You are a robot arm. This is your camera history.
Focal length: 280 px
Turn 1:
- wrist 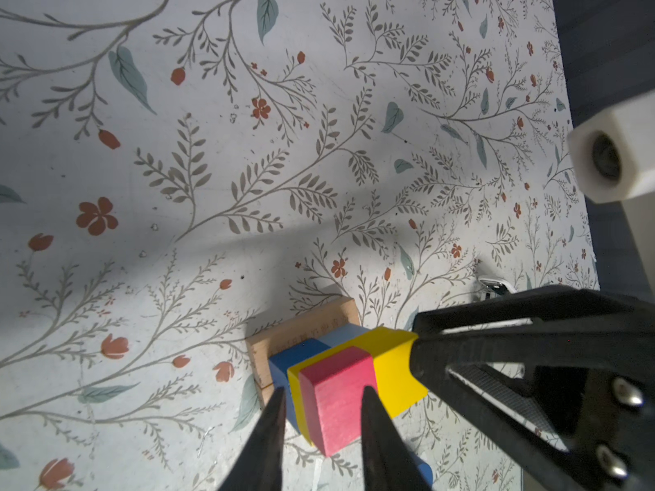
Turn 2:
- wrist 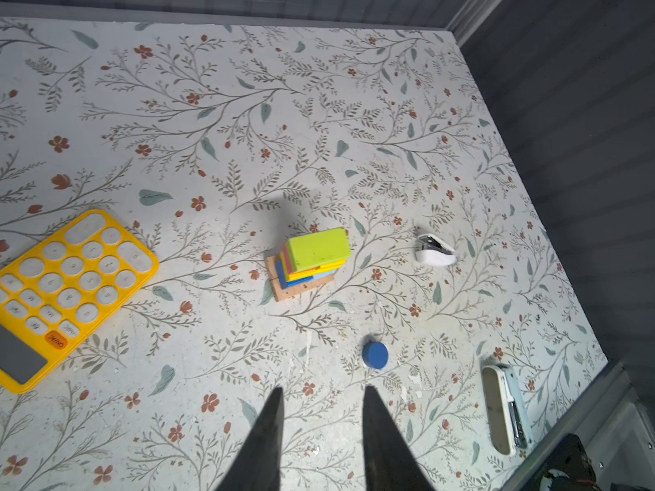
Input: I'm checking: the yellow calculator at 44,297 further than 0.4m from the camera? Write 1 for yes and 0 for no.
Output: 0
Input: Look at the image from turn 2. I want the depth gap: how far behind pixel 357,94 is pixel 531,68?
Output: Depth difference is 0.094m.
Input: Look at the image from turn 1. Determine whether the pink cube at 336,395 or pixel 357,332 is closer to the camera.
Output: I'd say the pink cube at 336,395.
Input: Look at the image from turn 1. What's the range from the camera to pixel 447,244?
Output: 0.268m from the camera.
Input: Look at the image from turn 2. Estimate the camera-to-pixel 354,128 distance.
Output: 0.438m.
